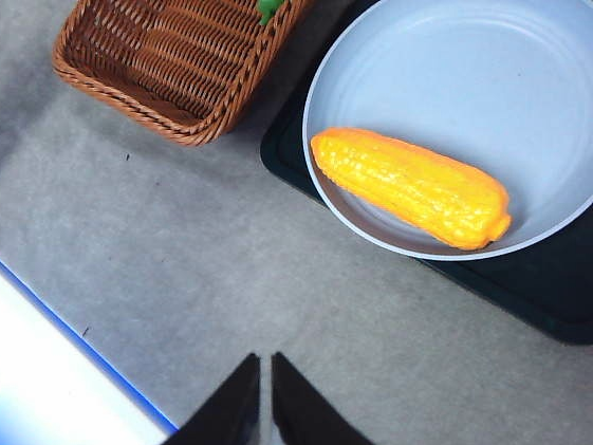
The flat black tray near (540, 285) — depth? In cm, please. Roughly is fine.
29

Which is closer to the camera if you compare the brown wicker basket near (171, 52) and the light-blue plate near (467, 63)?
light-blue plate

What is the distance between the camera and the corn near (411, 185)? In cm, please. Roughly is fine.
29

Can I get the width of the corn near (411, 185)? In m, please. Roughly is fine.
0.05

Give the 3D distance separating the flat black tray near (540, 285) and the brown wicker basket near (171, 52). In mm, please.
349

